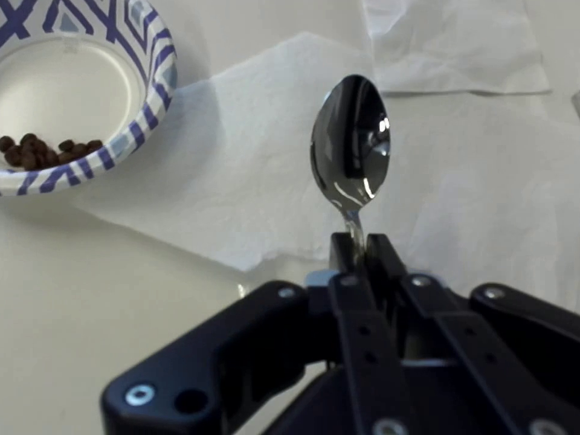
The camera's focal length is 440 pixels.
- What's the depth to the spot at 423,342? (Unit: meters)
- Approx. 0.108 meters
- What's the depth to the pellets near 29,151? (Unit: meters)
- Approx. 0.250 meters
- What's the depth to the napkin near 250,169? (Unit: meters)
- Approx. 0.267 meters
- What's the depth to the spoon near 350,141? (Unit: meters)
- Approx. 0.177 meters
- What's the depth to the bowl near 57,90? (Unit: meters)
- Approx. 0.270 meters
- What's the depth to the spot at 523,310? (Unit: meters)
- Approx. 0.114 meters
